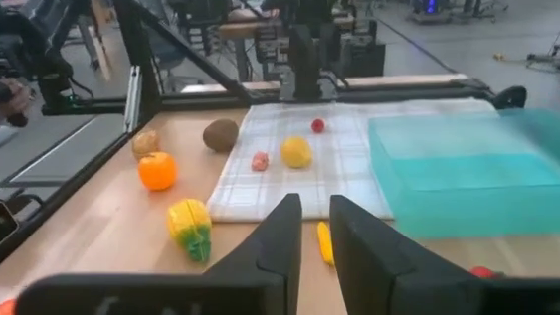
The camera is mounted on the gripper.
<question>What is the depth value of the surface at column 544, row 10, in inches? Digits only.</question>
<answer>175.6</answer>
<question>Which is nearest the camera out of the surface at column 414, row 51 and the surface at column 106, row 122?</question>
<answer>surface at column 106, row 122</answer>
<question>the depth at the surface at column 534, row 173, in inches? Digits only.</question>
<answer>17.1</answer>
<question>How much distance separates the camera from the surface at column 242, row 54, in inches? Digits only.</question>
<answer>78.0</answer>
<question>Check if the surface at column 189, row 195 is closer to camera than the surface at column 115, row 265. Answer yes or no.</question>
<answer>No.</answer>
